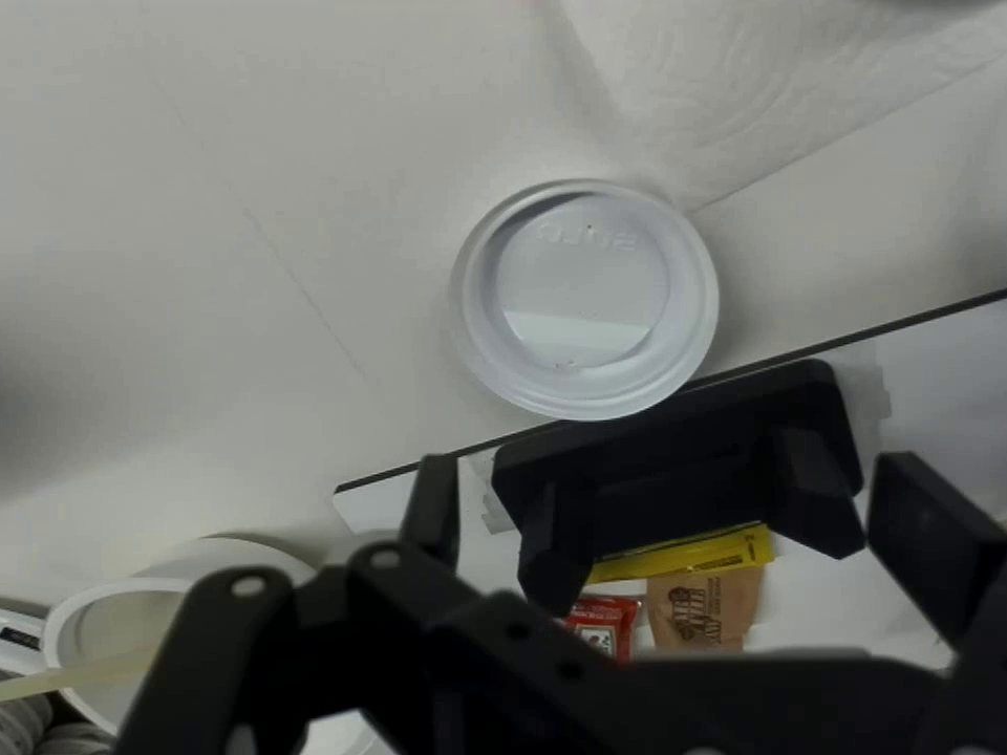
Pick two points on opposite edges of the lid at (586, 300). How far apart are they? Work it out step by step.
Physical size ~ 9.1 cm
Opposite edges: (452, 300), (719, 300)
Size in the image = 719 - 452 = 267 px
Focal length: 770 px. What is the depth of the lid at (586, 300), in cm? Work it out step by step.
Depth = focal length * physical size / size in the image = 770 * 9.1 / 267 = 26.2 cm
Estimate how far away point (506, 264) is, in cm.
27.0
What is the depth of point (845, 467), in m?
0.28
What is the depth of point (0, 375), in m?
0.33
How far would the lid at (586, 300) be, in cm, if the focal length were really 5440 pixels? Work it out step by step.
Depth = focal length * physical size / size in the image = 5440 * 9.1 / 267 = 185.4 cm
